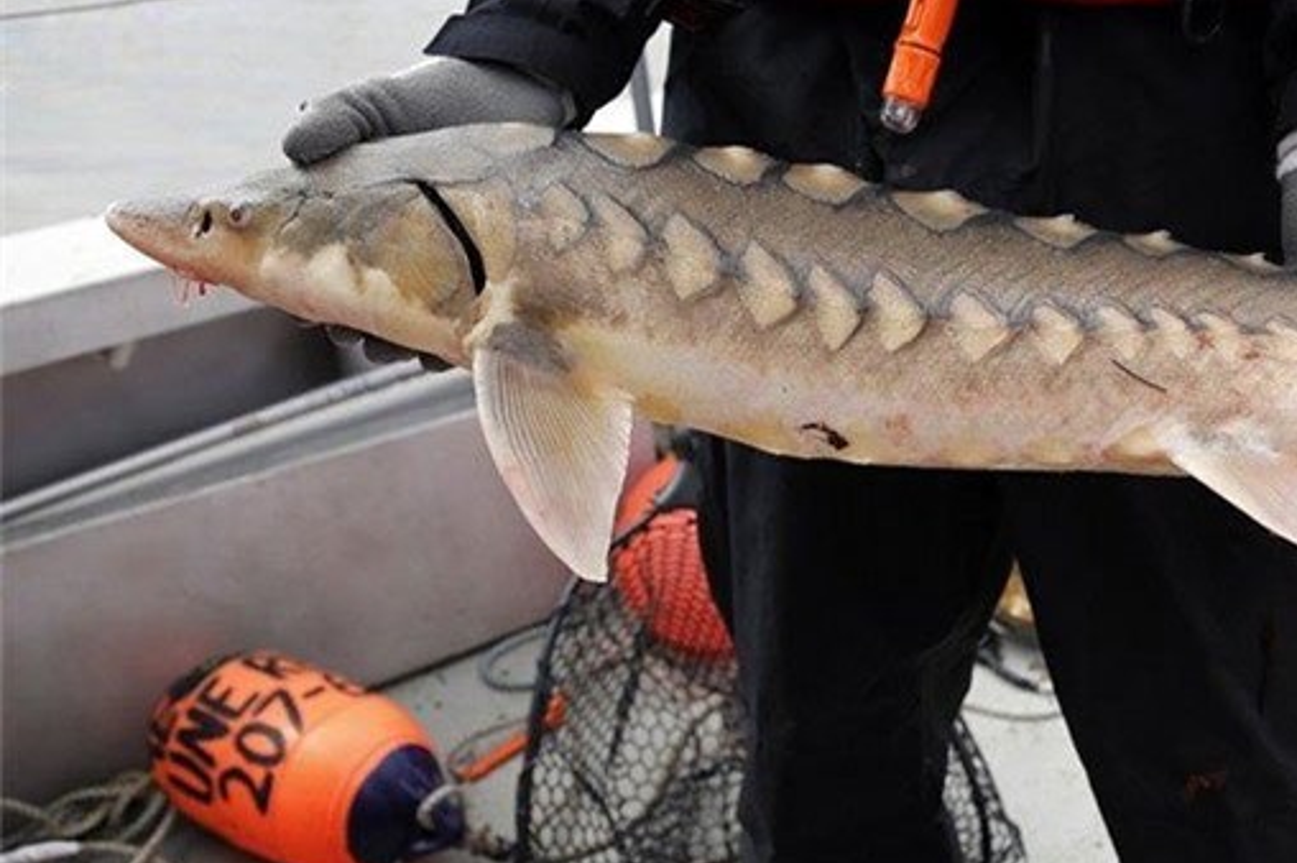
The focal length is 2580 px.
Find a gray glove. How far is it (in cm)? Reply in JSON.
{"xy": [414, 116], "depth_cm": 138.6}
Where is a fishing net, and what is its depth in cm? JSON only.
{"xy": [667, 734], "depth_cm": 201.3}
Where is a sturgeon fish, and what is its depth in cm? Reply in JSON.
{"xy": [951, 343], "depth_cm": 133.4}
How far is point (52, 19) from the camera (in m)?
2.200
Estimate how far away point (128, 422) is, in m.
2.063
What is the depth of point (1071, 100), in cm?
141.5
